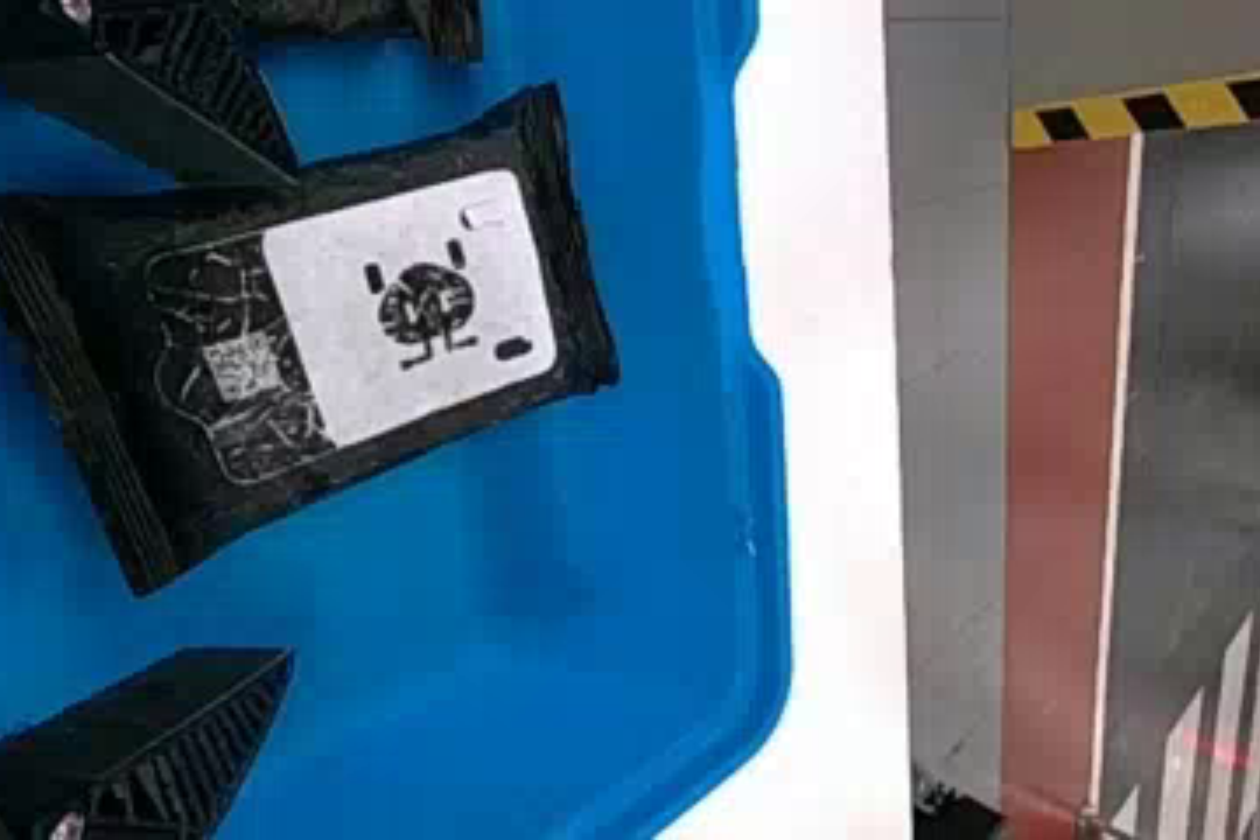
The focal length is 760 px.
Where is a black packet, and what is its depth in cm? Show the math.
Position in the image: (278, 337)
Opposite edges: (50, 399), (590, 279)
Apparent span = sqrt((590 - 50)^2 + (399 - 279)^2) = 553 px
Real span: about 13.5 cm
Depth = focal length * real span / apparent span = 760 * 13.5 / 553 = 18.6 cm
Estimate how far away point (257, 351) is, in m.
0.176
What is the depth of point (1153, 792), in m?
3.809
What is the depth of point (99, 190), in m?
0.174
